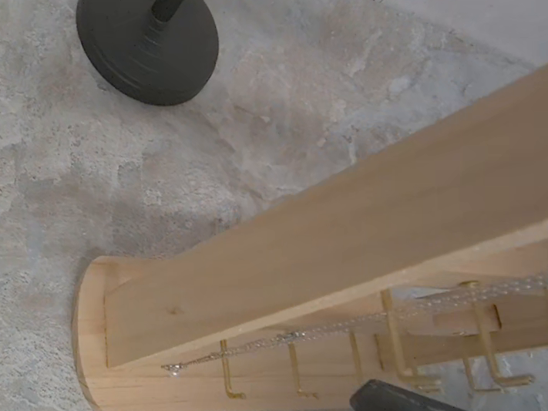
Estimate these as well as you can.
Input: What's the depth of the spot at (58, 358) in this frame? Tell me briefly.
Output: 26.9 cm from the camera.
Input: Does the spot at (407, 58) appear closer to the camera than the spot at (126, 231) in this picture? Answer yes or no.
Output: no
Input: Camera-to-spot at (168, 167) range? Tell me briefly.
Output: It's 36.2 cm away.
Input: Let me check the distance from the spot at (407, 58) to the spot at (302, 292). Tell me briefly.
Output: Best guess: 41.6 cm.
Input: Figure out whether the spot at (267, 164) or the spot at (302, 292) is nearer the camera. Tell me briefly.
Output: Pretty sure it's the spot at (302, 292).
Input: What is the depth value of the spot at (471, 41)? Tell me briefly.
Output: Approximately 65.1 cm.
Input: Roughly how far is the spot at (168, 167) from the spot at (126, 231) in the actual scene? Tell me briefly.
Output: ~5.9 cm
